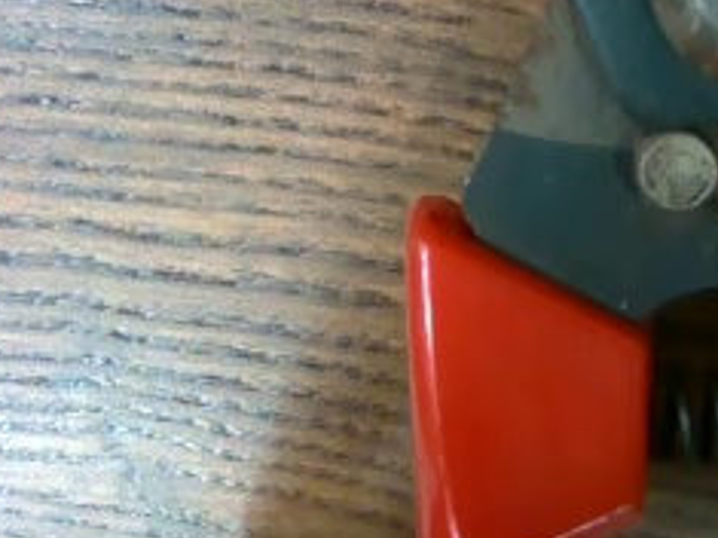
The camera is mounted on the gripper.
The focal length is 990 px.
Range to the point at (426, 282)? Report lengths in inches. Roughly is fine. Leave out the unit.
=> 3
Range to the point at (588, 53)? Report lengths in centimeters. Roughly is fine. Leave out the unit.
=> 6
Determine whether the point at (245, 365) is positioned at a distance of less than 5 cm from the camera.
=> nope
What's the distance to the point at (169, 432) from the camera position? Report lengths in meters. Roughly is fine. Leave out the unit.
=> 0.10
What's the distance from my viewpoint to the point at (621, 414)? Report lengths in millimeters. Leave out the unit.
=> 69
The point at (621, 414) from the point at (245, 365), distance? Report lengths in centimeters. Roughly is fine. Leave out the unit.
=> 4
